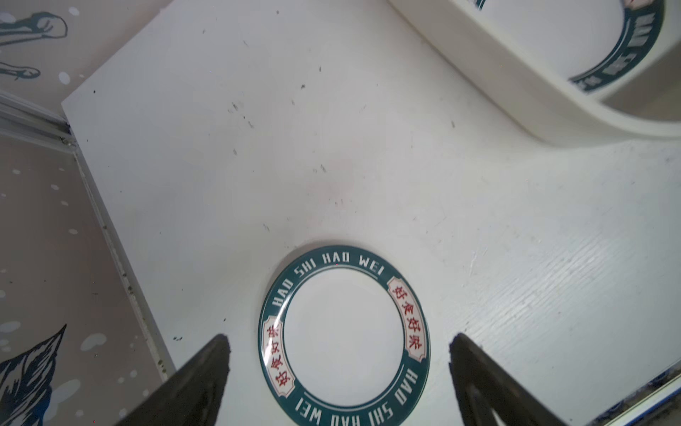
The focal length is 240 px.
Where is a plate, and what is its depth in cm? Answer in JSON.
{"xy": [344, 339], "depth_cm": 26.1}
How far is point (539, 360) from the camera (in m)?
0.231
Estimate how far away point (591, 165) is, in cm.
24.5
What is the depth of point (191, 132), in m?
0.336
